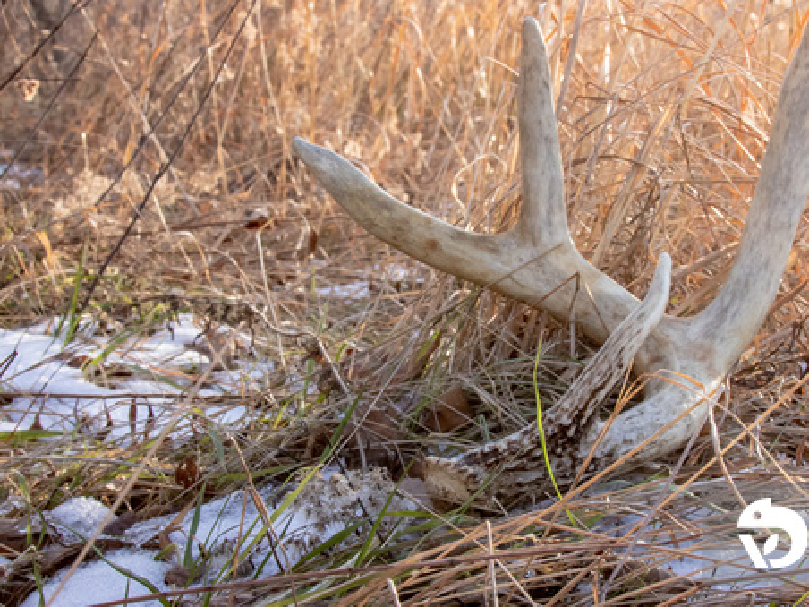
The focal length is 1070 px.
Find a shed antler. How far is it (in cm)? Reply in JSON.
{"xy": [595, 294], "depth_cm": 64.3}
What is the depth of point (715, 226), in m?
0.719
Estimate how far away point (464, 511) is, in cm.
55.1
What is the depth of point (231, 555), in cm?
54.2
